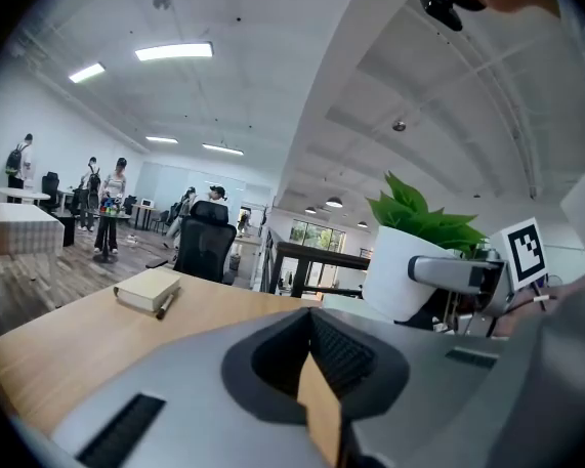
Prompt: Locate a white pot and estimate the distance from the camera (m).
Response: 398,274, 0.14 m

